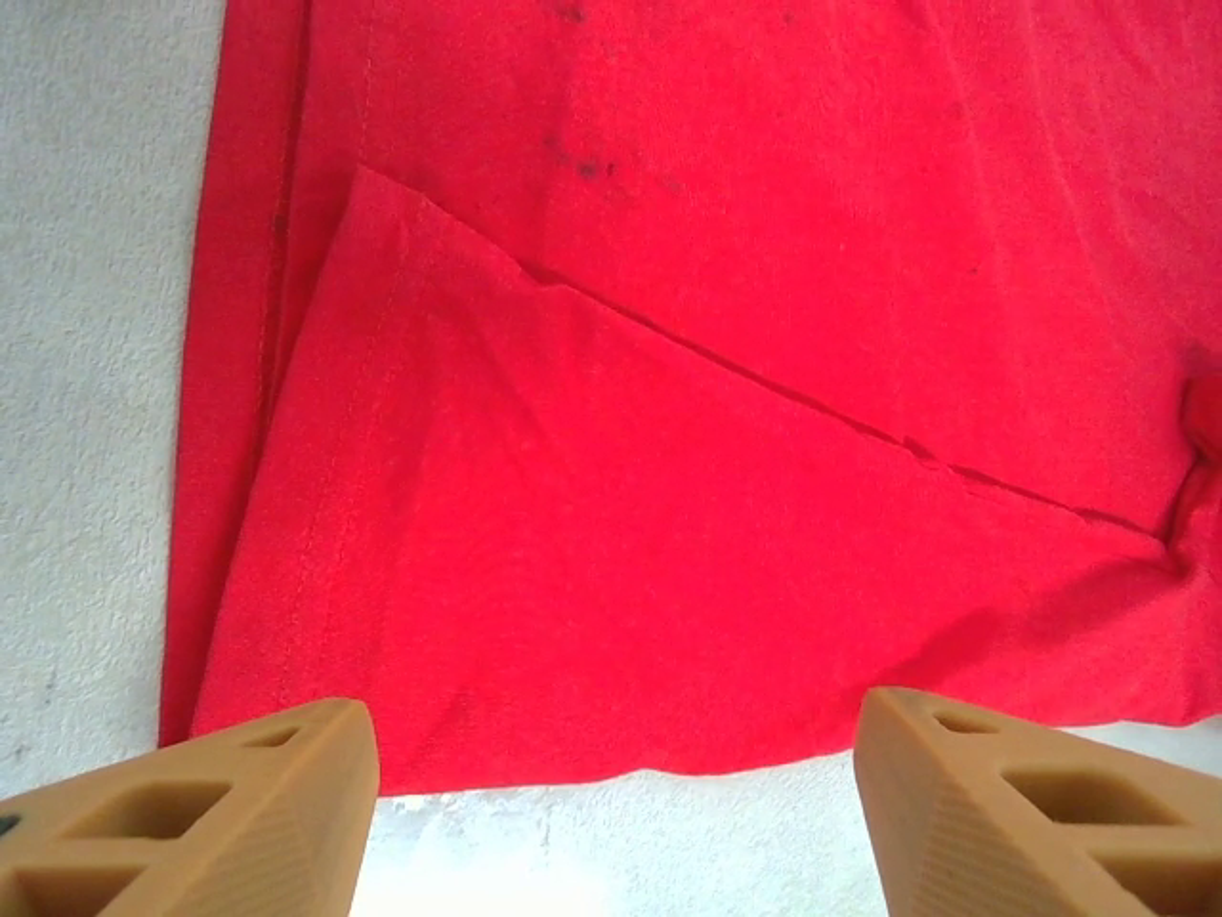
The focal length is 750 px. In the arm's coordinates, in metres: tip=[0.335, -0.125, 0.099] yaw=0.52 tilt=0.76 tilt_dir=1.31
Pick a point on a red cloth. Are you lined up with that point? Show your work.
Red cloth: at (676, 377)
Where the gripper would land if it went straight down: (399, 627)
Offset right in the image: about 0.074 m
Offset up in the image: about 0.061 m
Image right, in the arm's axes = (cos(yaw), sin(yaw)) = (cos(0.52), sin(0.52)) = (0.868, 0.497)
Image up, in the arm's axes = (-sin(yaw), cos(yaw)) = (-0.497, 0.868)
Move = offset right * image right + offset up * image up = 0.074 * (0.868, 0.497) + 0.061 * (-0.497, 0.868) = (0.034, 0.090) m
Goal = tip + move = (0.335, -0.125) + (0.034, 0.090) = (0.369, -0.035) m
Length of the move = sqrt(0.034^2 + 0.090^2) = 0.096 m
Lined up (within 0.02 m)? 0.096 >= 0.02, so no
